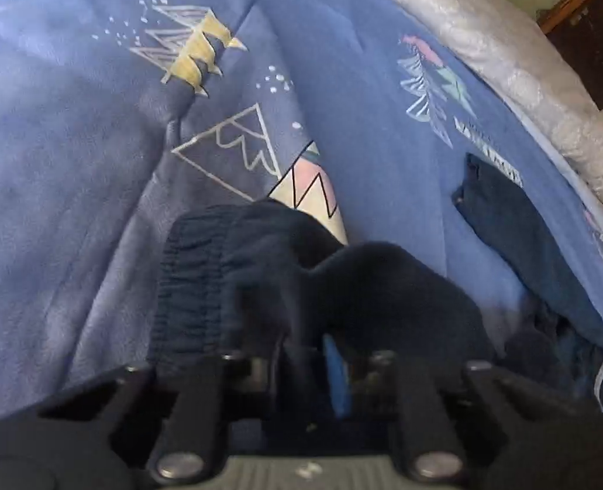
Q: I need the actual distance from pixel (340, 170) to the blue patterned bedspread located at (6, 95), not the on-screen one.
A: approx. 9.9in
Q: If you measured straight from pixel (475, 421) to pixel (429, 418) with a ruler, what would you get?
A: approx. 0.5in
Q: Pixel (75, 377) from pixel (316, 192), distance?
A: approx. 8.1in
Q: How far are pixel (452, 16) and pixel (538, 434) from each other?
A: approx. 34.6in
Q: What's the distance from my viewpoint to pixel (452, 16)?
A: approx. 29.3in
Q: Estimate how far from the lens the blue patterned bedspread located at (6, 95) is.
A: approx. 7.7in
